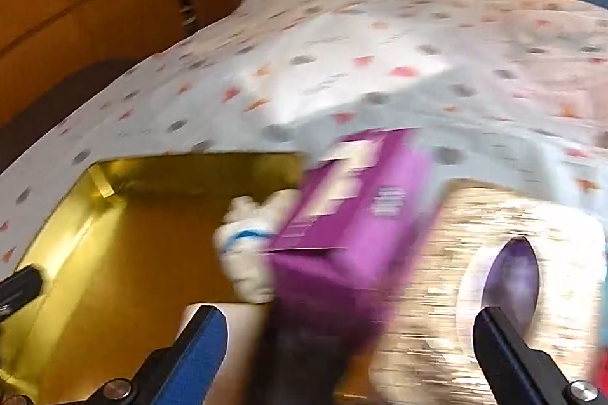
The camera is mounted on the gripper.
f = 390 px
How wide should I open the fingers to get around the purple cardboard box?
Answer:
Roughly 0.071 metres
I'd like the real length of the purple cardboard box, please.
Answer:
Roughly 0.133 metres
